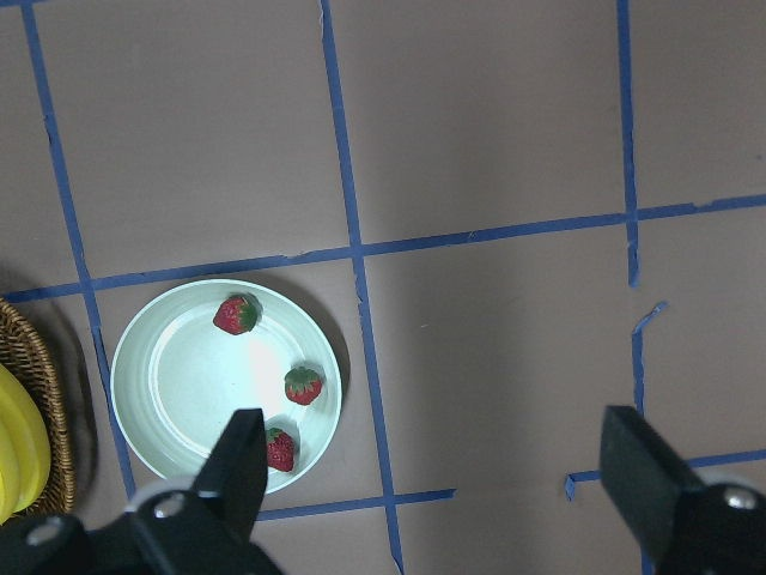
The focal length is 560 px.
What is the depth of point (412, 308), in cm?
49.2
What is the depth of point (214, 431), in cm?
50.2
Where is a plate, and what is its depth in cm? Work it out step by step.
Pixel: (182, 371)
Edge pixels: (112, 365), (341, 399)
Size in the image = √((341 − 112)² + (399 − 365)²) = 232 px
Actual size ≈ 19.6 cm
Depth = focal length × actual size ÷ size in the image = 560 × 19.6 ÷ 232 = 47.3 cm
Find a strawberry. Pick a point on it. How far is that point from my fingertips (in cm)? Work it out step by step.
Where the fingertips would meet: at (432, 421), depth ≈ 15.9 cm
Strawberry: at (302, 380), depth ≈ 46.8 cm
Ahead = object depth − fingertip depth = 46.8 − 15.9 = 30.9 cm
Right of the fingertips ≈ -8.7 cm
Down from the fingertips ≈ 4.1 cm
Total distance = √(ahead² + right² + down²) = √(30.9² + (-8.7)² + 4.1²) = 32.4 cm
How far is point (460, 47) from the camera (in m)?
0.46
